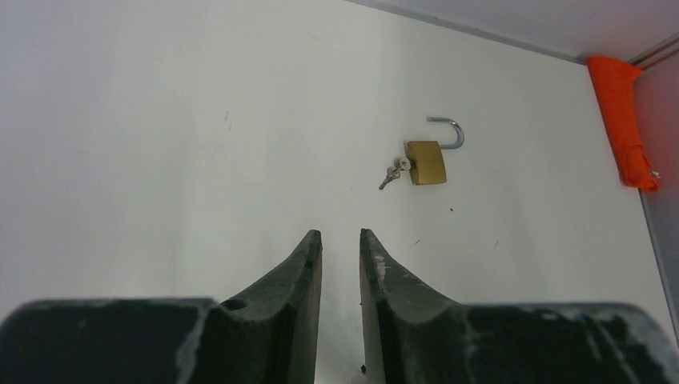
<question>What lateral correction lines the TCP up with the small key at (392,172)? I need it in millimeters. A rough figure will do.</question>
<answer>73 mm right.</answer>
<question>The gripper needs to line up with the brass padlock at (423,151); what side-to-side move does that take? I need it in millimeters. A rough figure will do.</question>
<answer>121 mm right.</answer>
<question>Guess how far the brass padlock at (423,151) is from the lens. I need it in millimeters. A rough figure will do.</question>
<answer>515 mm.</answer>
